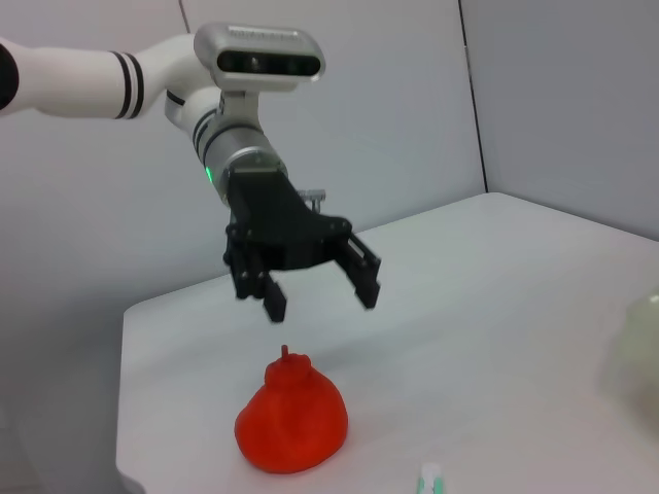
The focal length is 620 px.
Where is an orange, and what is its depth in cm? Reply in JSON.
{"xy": [290, 422], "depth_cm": 44.5}
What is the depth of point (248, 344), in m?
0.677
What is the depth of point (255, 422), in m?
0.451
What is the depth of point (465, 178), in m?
1.004
